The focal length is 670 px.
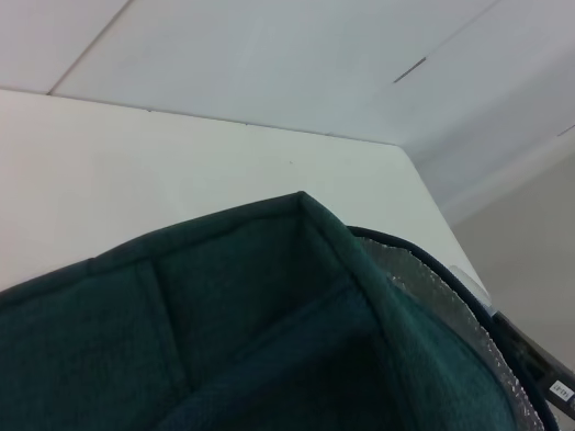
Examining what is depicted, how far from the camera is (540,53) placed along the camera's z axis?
847 mm

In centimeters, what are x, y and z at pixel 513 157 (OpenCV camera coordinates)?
(44.3, -11.4, 132.0)

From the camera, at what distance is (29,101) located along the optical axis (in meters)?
0.476

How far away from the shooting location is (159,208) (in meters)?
0.516

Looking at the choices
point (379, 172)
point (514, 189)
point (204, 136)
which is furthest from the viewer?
point (514, 189)

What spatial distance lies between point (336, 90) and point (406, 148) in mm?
319

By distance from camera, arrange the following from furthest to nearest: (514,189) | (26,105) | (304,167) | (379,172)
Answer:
(514,189) > (379,172) > (304,167) > (26,105)

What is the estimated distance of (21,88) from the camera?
47.2 centimetres

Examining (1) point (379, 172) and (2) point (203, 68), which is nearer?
(2) point (203, 68)

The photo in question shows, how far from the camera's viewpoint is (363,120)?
2.640 feet

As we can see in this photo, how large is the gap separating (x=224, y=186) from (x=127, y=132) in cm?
10.1

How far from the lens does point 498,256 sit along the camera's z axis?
1.686 m

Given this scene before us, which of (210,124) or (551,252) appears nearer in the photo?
(210,124)

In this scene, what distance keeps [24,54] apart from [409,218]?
21.50 inches

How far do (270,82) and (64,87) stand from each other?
0.196 metres

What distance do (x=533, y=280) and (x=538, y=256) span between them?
0.210ft

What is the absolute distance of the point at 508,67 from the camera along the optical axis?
84.5cm

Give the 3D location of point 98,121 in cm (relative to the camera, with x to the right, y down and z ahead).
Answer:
(-14.5, -7.2, 51.7)

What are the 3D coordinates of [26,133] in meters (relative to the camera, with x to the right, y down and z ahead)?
(-0.176, -0.056, 0.458)

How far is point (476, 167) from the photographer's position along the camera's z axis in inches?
50.07

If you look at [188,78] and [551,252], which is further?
[551,252]

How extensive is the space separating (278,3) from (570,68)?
0.612m

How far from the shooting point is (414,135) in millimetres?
941
